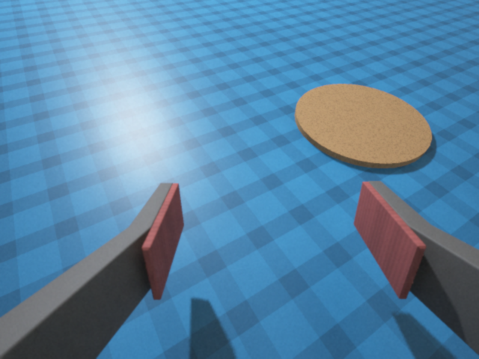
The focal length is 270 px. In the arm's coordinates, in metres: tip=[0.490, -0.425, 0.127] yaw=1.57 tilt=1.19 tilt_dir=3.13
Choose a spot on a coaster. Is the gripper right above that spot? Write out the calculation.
Coaster: pixel (362, 126)
Going straight down, the gripper lands at: (262, 239)
Error right in the picture ≈ 0.070 m
Error up in the picture ≈ 0.083 m
Picture right, in the arm's axes = (cos(yaw), sin(yaw)) = (cos(1.57), sin(1.57)) = (0.001, 1.000)
Picture up, in the arm's axes = (-sin(yaw), cos(yaw)) = (-1.000, 0.001)
Move = error right · picture right + error up · picture up = 0.070 · (0.001, 1.000) + 0.083 · (-1.000, 0.001) = (-0.083, 0.070) m
New position = tip + move = (0.490, -0.425) + (-0.083, 0.070) = (0.407, -0.355) m
Length of the move = √((-0.083)² + 0.070²) = 0.109 m
Lined up (within 0.02 m)? 0.109 ≥ 0.02, so no
